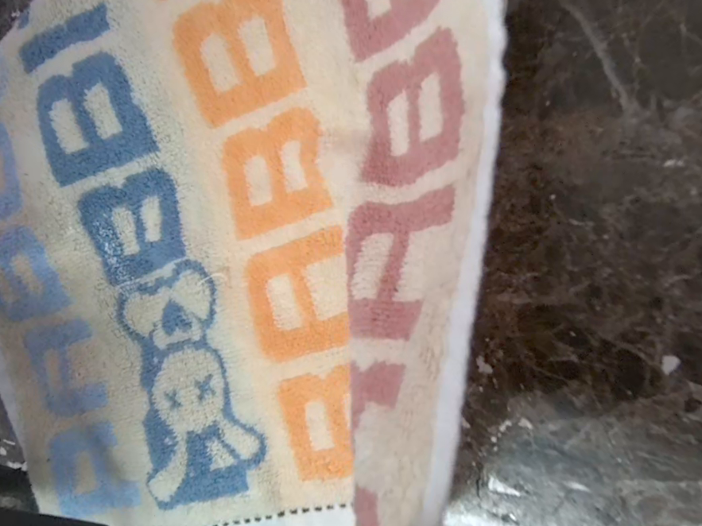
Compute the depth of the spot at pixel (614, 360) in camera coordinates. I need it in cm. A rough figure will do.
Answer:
14 centimetres
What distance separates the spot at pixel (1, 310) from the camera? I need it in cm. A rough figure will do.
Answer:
26 centimetres
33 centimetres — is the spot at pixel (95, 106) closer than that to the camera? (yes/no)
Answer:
yes
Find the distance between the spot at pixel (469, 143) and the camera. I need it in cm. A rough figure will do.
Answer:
14 centimetres
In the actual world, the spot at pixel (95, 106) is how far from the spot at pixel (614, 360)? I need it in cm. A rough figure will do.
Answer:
20 centimetres
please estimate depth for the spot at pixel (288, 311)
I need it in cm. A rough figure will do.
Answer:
19 centimetres
